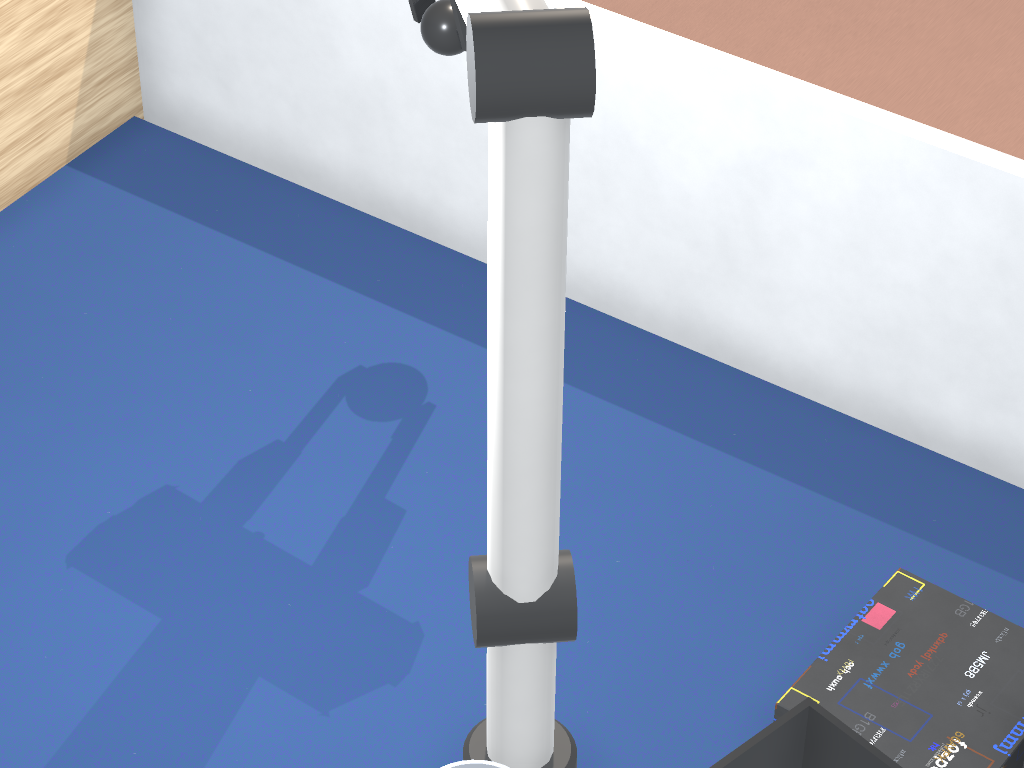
the ball located at 440,29 camera range (cm): 192
depth of point 949,674 (cm): 171
point-to-point distance the ball located at 440,29–point 949,674 (cm): 61
point 222,575 depth estimate (cm): 184
real distance point 222,575 to point 533,80 (cm): 64
